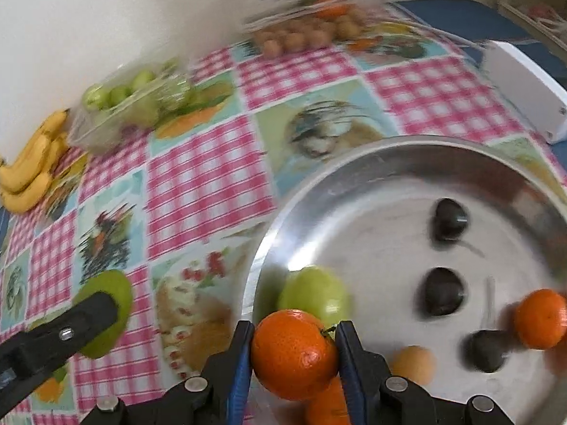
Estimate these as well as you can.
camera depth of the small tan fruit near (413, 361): 14.0 centimetres
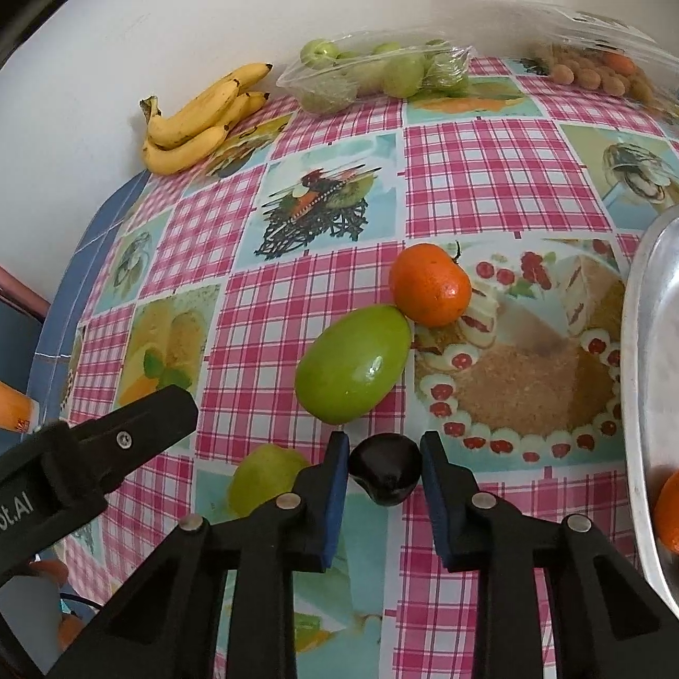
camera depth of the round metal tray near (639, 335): 9.4 centimetres
